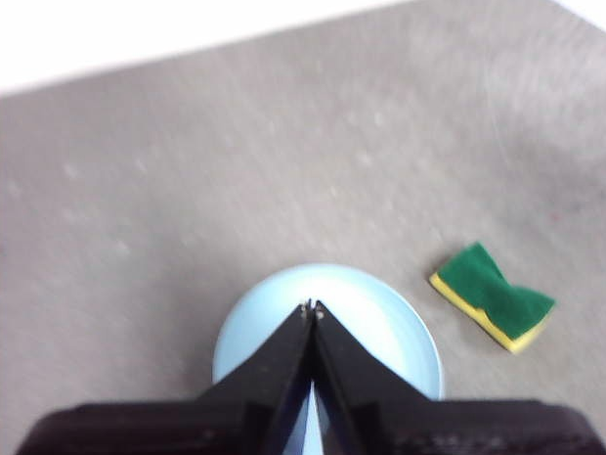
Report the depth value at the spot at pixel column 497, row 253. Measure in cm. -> Maybe 51.6 cm.
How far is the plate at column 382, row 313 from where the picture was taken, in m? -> Roughly 0.447 m from the viewpoint.
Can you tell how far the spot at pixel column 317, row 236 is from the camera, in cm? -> The camera is 51.6 cm from the spot at pixel column 317, row 236.
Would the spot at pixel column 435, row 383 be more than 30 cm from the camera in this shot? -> yes
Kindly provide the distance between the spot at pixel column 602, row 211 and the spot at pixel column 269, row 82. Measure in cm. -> Close to 50.1 cm.
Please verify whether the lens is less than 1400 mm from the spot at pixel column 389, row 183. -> yes
